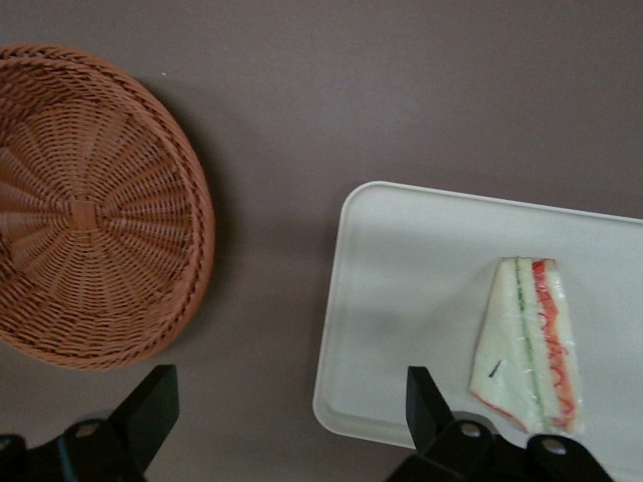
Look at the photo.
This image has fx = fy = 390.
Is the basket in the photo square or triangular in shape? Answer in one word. Round
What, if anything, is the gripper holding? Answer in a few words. It is holding nothing.
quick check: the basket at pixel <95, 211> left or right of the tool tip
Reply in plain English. Aligning the TCP with the basket at pixel <95, 211> requires a shift to the left.
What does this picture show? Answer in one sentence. A reddish-brown woven basket sits on a grey surface beside a white tray with a wedge-shaped sandwich on it, with black gripper parts at the bottom edge.
